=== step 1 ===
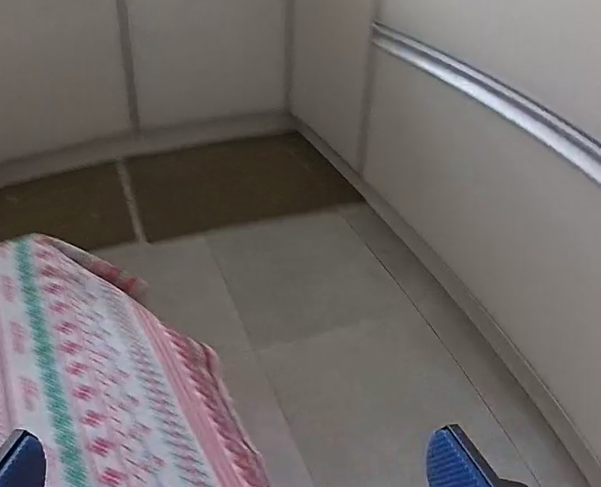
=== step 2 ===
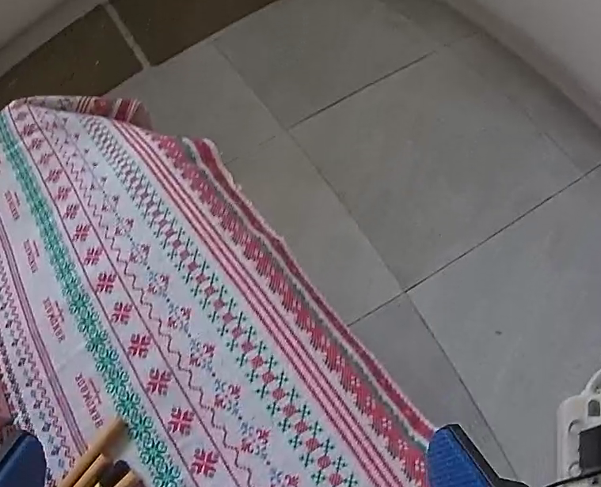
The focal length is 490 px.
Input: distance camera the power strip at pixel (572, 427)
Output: roughly 40.5 centimetres
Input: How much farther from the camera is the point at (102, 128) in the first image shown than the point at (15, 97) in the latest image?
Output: 16.6 centimetres
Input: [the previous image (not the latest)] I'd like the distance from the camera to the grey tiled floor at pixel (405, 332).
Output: roughly 78.2 centimetres
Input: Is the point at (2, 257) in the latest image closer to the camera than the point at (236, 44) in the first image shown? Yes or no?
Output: yes
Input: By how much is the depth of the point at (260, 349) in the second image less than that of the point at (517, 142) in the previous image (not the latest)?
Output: 31.7 centimetres
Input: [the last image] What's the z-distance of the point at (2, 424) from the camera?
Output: roughly 27.8 centimetres
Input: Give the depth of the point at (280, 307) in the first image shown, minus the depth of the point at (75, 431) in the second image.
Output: 54.2 centimetres
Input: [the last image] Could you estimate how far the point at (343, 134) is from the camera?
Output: roughly 65.9 centimetres
